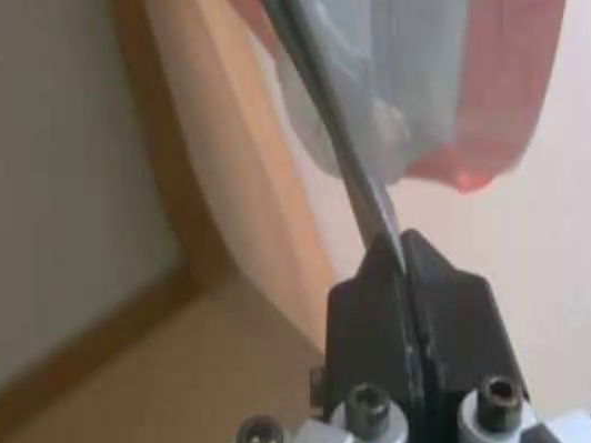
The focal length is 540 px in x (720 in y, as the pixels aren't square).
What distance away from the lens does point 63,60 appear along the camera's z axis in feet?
0.734

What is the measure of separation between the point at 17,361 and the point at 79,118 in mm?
70

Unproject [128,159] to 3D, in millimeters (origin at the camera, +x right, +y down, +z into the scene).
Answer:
(-60, -17, 205)

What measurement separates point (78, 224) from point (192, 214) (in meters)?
0.047

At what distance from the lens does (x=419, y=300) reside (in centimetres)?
11.9

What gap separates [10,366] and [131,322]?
4.5 cm

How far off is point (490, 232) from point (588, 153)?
4.03 inches

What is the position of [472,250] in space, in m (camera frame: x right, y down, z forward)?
(0.159, 0.019, 0.471)

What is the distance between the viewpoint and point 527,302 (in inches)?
17.56

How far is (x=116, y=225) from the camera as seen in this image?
0.199m

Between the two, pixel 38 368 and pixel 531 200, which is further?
pixel 531 200

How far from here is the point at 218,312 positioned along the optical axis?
0.628ft

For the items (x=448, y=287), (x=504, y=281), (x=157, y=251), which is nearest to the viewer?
(x=448, y=287)

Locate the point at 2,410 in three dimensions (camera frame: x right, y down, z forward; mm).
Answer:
(-101, 49, 195)

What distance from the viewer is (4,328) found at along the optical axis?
200 mm

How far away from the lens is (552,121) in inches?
18.73

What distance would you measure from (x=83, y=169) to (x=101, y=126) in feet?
0.046

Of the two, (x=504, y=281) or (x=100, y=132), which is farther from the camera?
(x=504, y=281)

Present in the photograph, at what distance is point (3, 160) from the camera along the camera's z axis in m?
0.218

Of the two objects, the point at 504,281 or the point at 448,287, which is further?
the point at 504,281

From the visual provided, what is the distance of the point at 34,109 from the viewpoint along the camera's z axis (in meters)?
0.221

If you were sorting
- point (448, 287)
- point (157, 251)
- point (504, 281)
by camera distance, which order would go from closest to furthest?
point (448, 287), point (157, 251), point (504, 281)

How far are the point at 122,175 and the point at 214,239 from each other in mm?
43
